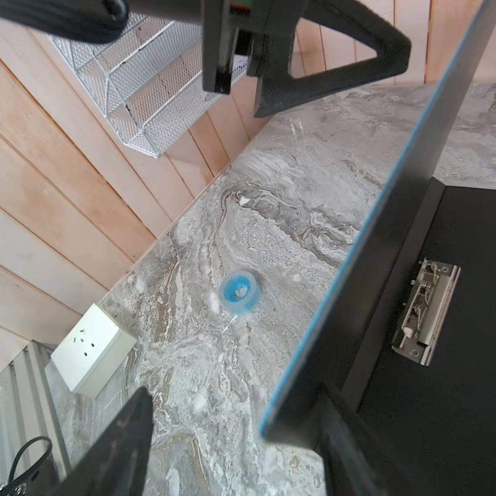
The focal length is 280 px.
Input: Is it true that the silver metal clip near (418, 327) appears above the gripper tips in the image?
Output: yes
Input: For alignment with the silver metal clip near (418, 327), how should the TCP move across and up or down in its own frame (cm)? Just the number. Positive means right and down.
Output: [+17.3, +9.0]
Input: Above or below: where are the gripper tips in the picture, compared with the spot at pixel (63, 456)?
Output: above
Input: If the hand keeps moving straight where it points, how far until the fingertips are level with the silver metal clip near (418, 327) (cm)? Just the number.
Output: 12.9
